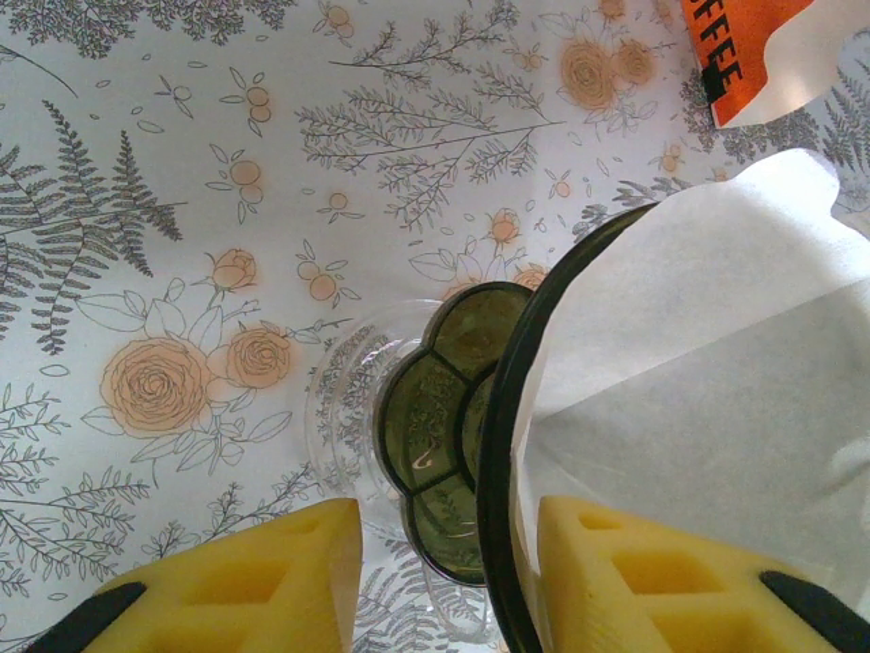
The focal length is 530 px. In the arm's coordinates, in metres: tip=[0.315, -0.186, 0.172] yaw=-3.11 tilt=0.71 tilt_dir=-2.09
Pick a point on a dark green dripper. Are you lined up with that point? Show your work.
Dark green dripper: at (432, 408)
Going straight down, the gripper lands at: (449, 521)
Gap right in the picture ≈ 0.020 m, after correcting for the viewing angle (in raw pixels, the point is left of the landing spot)
Gap up in the picture ≈ 0.018 m
Picture right, in the arm's axes = (cos(yaw), sin(yaw)) = (cos(-3.11), sin(-3.11)) = (-1.000, -0.032)
Picture up, in the arm's axes = (-sin(yaw), cos(yaw)) = (0.032, -1.000)
Move = gap right × picture right + gap up × picture up = 0.020 × (-1.000, -0.032) + 0.018 × (0.032, -1.000) = (-0.019, -0.019) m
New position = tip + move = (0.315, -0.186) + (-0.019, -0.019) = (0.296, -0.205) m
Length of the move = √((-0.019)² + (-0.019)²) = 0.027 m
Lined up (within 0.02 m)? 0.027 ≥ 0.02, so no
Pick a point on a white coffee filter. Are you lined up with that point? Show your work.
White coffee filter: at (707, 367)
Going straight down, the gripper lands at: (449, 521)
Gap right in the picture ≈ 0.074 m
Gap up in the picture ≈ 0.028 m
Picture right, in the arm's axes = (cos(yaw), sin(yaw)) = (cos(-3.11), sin(-3.11)) = (-1.000, -0.032)
Picture up, in the arm's axes = (-sin(yaw), cos(yaw)) = (0.032, -1.000)
Move = gap right × picture right + gap up × picture up = 0.074 × (-1.000, -0.032) + 0.028 × (0.032, -1.000) = (-0.073, -0.030) m
New position = tip + move = (0.315, -0.186) + (-0.073, -0.030) = (0.242, -0.216) m
Length of the move = √((-0.073)² + (-0.030)²) = 0.079 m
Lined up (within 0.02 m)? 0.079 ≥ 0.02, so no
